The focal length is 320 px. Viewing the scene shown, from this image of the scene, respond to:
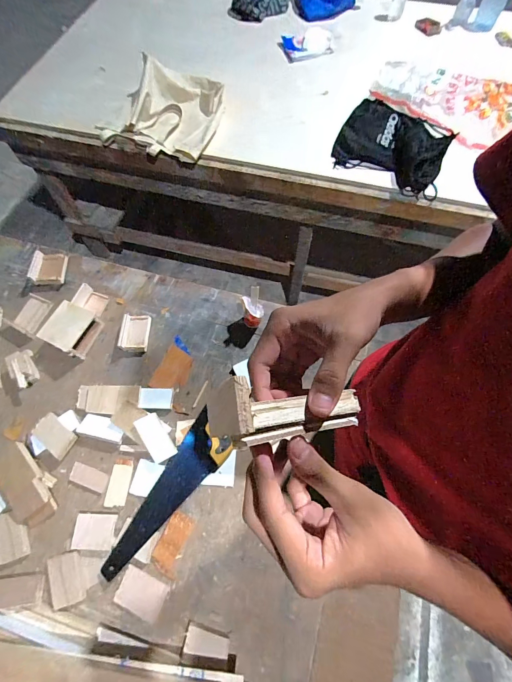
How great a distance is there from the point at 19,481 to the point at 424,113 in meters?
1.485

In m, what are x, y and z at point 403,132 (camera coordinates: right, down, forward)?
(0.460, -0.653, 1.015)

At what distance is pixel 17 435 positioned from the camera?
0.690 metres

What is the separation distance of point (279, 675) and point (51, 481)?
0.536 metres

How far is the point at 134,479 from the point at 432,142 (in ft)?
4.042

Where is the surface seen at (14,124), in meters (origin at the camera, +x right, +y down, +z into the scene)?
(-0.866, -0.777, 1.163)

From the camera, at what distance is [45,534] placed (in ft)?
2.020

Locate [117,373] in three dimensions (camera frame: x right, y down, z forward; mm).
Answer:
(-318, 74, 743)

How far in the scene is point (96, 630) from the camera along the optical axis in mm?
556

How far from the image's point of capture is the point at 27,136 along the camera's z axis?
118.5 cm

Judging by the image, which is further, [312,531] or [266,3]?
[266,3]

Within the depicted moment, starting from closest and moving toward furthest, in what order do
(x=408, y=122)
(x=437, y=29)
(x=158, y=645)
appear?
1. (x=158, y=645)
2. (x=408, y=122)
3. (x=437, y=29)

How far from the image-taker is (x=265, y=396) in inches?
10.72

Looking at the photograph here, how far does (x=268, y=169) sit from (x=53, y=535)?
1.062 meters

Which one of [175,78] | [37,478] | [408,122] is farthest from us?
[175,78]

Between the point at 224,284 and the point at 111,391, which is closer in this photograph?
the point at 111,391

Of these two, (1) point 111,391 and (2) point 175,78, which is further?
(2) point 175,78

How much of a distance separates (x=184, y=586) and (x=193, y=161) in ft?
3.626

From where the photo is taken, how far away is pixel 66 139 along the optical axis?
1.132 meters

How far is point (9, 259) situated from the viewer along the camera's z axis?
0.864 metres

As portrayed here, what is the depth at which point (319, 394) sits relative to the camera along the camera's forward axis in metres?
0.231

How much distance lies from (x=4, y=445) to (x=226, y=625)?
56.2 cm

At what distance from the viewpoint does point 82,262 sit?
2.805 feet
